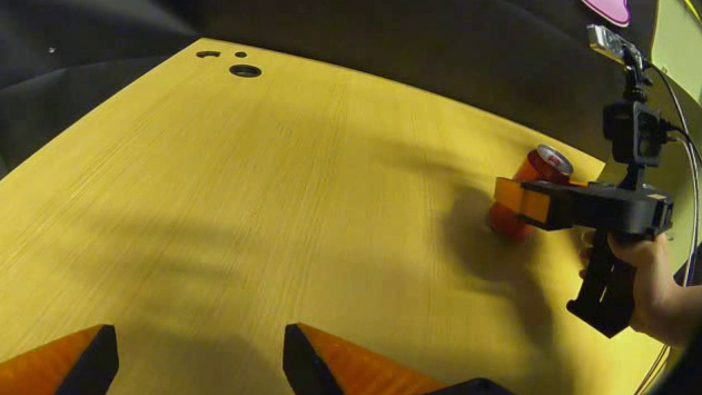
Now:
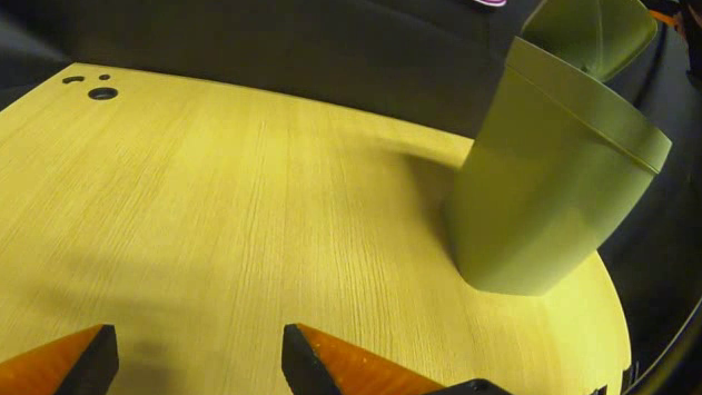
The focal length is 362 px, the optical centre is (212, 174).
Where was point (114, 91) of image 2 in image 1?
[255, 70]
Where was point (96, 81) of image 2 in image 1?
[233, 58]
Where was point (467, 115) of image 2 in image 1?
[586, 127]
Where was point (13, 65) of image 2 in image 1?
[140, 35]
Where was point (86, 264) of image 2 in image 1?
[277, 258]
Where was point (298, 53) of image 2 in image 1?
[448, 51]
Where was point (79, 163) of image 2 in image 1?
[244, 143]
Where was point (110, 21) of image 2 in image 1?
out of view
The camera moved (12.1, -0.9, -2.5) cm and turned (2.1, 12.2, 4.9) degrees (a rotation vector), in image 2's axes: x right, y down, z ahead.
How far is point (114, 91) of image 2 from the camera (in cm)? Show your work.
In image 1: (255, 70)
Lens distortion: too large to triangulate
Depth ≈ 66.2 cm
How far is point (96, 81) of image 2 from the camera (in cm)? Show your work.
In image 1: (233, 58)
Lens distortion: too large to triangulate
Depth ≈ 69.8 cm
